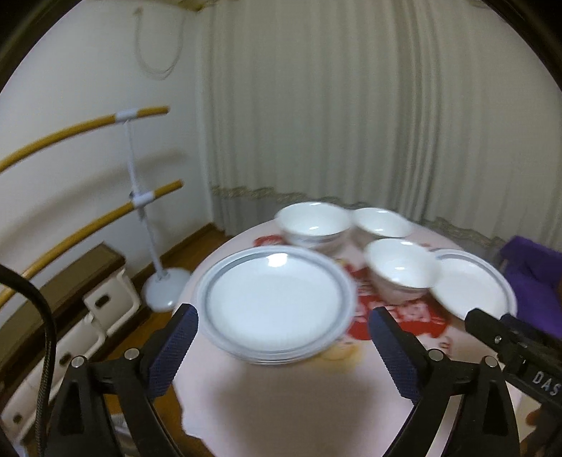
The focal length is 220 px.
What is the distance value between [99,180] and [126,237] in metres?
0.47

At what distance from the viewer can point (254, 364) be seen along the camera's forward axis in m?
0.23

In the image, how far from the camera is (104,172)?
1.06m

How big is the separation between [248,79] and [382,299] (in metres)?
1.66

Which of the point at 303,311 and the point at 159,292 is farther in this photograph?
the point at 159,292

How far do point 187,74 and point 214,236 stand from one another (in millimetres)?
1499

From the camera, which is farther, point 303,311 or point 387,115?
point 387,115

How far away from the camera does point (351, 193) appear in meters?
1.44

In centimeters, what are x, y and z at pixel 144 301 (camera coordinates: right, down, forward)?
(-92.5, 47.6, 127.6)

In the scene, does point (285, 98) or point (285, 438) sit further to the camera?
point (285, 98)

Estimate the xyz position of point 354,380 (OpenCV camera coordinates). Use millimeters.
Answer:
(87, 176, 213)

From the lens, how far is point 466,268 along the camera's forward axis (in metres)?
0.36

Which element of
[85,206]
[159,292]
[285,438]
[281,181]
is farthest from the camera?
[281,181]

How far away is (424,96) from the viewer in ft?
2.89

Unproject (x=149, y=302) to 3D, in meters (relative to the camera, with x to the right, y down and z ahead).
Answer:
(-0.866, 0.476, 1.262)

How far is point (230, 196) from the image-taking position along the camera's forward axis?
194.7 cm

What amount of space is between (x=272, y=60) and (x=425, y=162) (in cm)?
118.2

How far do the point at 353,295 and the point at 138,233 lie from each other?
63.84 inches

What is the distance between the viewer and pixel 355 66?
1.03 m

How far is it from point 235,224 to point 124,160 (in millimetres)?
1154

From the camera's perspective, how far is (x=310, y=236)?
0.41 meters

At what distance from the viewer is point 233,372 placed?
22.2cm

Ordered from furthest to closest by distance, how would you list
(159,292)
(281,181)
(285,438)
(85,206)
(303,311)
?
(281,181) → (159,292) → (85,206) → (303,311) → (285,438)
